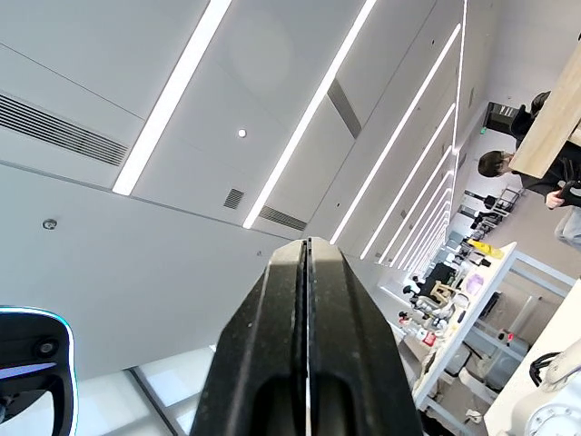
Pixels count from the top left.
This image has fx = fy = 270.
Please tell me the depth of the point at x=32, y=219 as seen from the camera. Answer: Around 4.7 feet
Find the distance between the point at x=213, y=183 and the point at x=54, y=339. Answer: Around 6.9 feet
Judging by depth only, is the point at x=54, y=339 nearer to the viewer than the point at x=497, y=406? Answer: Yep
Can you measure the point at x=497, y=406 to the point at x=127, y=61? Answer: Around 6.7 feet
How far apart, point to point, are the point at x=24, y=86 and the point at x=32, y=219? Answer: Around 2.1 feet
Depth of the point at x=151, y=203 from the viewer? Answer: Around 6.1 feet
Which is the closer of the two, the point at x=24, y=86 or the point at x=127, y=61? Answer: The point at x=24, y=86
